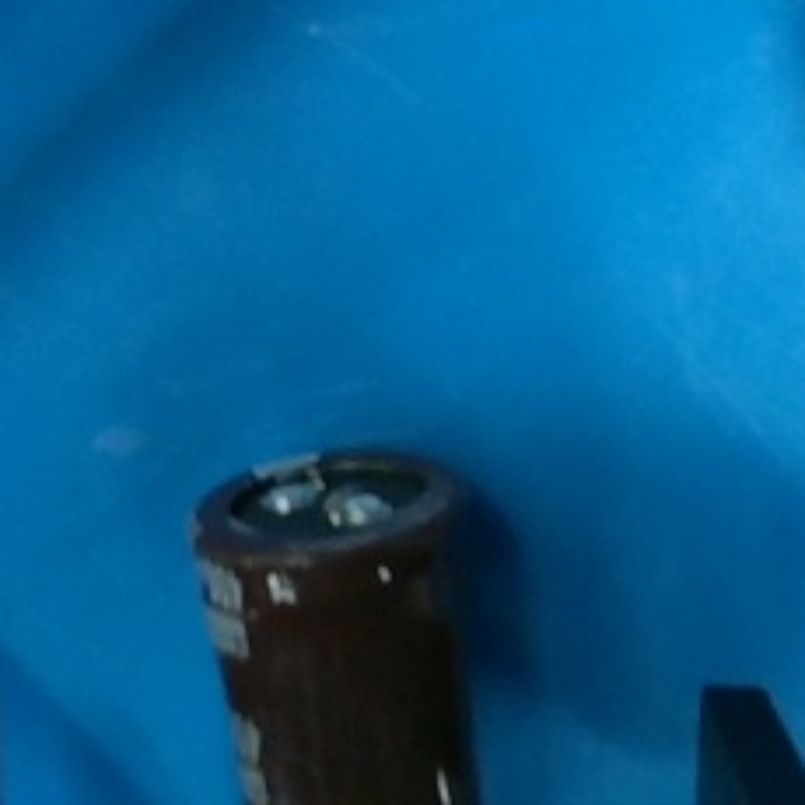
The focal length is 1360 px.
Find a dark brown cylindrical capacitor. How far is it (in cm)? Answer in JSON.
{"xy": [323, 544], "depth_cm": 13.2}
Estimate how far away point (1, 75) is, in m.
0.137
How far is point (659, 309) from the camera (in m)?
0.151
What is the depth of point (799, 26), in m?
0.143
